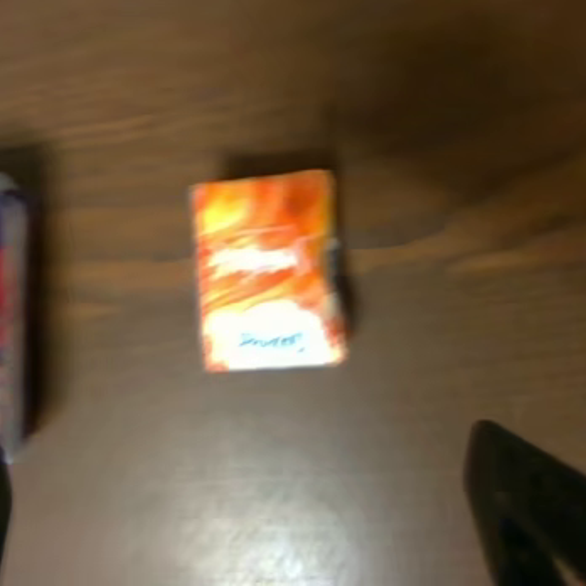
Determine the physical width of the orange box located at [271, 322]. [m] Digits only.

0.05

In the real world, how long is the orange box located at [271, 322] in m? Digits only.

0.07

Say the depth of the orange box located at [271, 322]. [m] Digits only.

0.20

